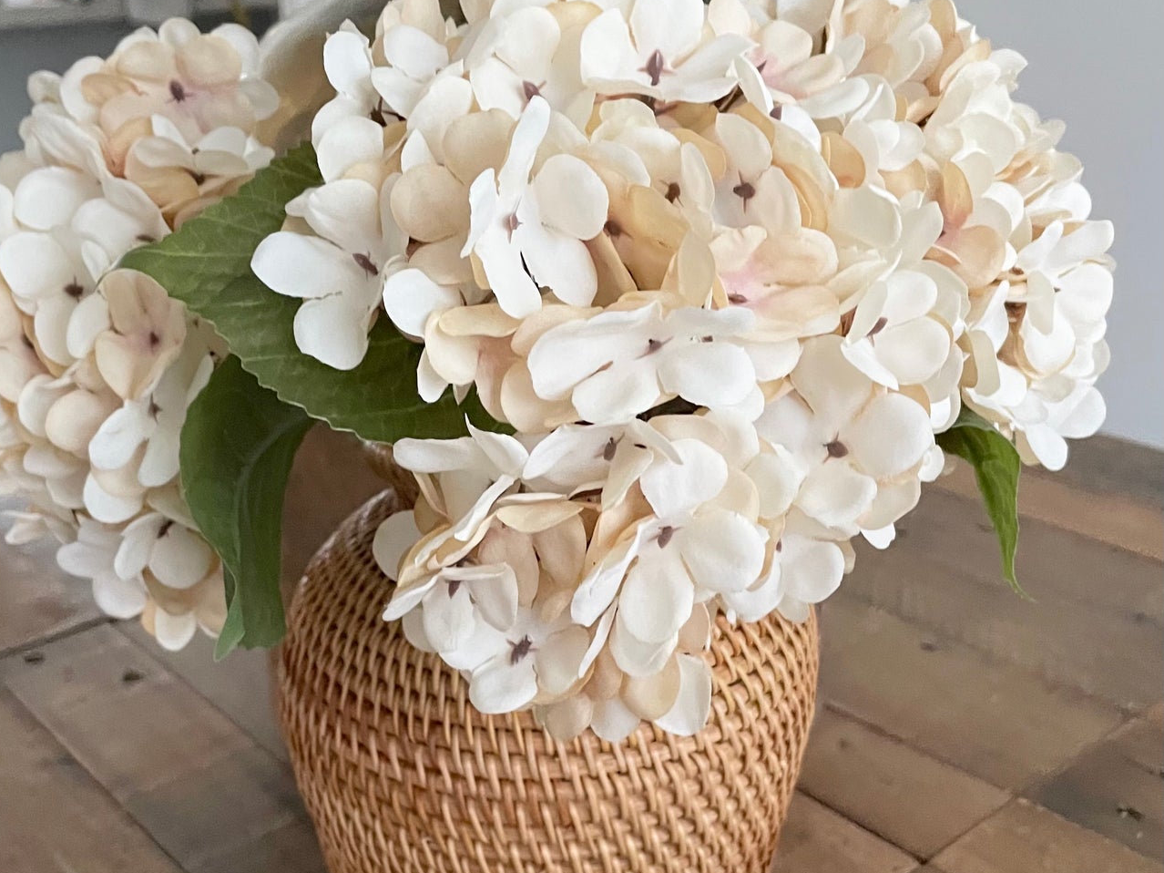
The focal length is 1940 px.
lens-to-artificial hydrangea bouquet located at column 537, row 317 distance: 0.573 meters
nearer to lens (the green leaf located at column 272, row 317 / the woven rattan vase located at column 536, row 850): The green leaf
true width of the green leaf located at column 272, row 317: 0.067 meters
